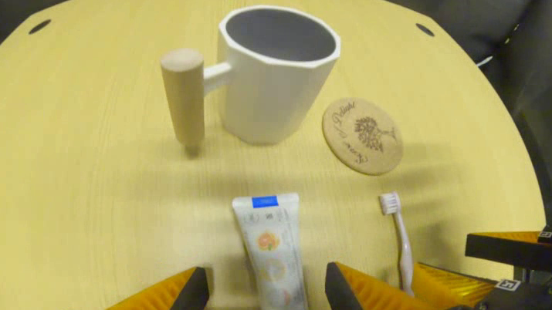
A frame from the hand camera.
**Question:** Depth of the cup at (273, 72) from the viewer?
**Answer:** Roughly 14.3cm.

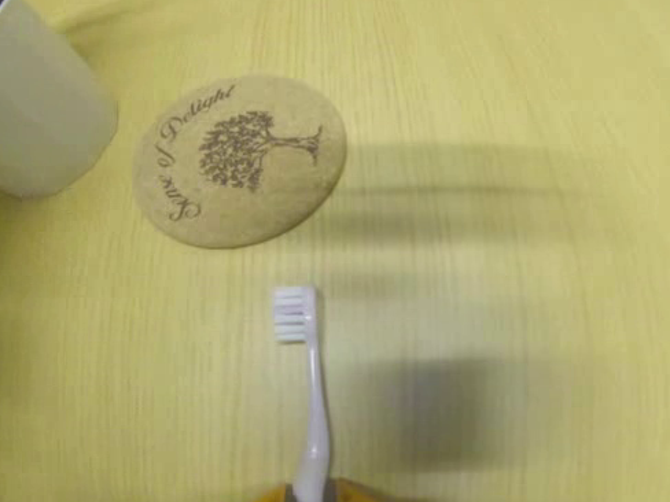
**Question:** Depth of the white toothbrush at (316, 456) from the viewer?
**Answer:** Roughly 14.6cm.

